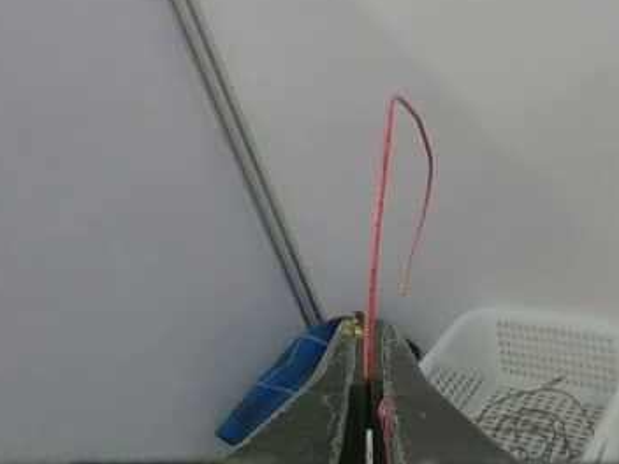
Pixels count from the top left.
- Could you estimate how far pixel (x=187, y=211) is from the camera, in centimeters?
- about 101.7 cm
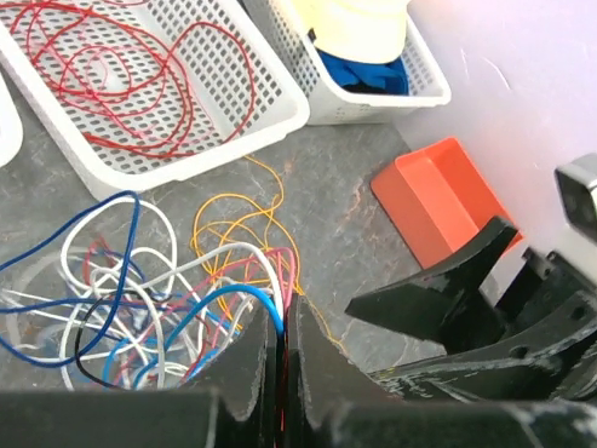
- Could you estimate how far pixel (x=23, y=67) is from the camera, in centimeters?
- about 36.6 cm
